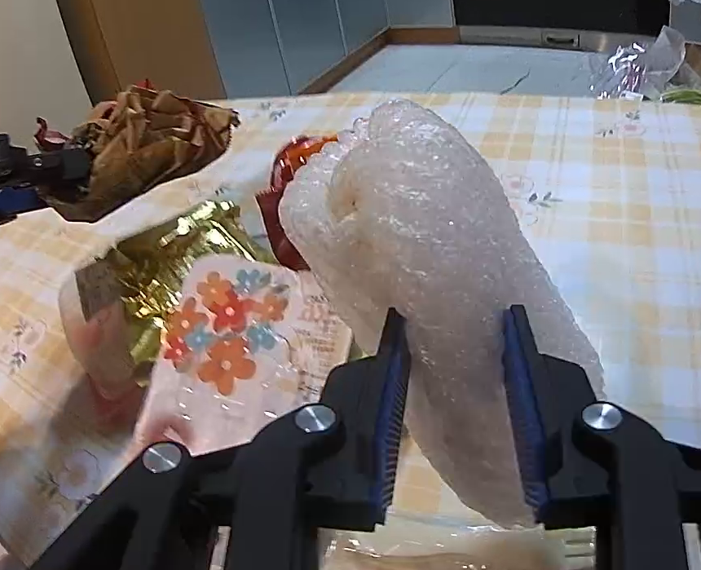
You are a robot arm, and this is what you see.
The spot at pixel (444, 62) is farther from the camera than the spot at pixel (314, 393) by 1.616 meters.
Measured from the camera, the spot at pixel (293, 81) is 1.655 meters away.
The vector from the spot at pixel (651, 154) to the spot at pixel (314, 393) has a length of 0.354 meters.
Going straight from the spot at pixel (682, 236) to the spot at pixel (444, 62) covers 1.786 meters.
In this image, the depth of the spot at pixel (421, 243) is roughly 0.106 meters.
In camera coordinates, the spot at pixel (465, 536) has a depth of 0.216 meters.
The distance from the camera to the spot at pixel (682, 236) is 0.302 meters.
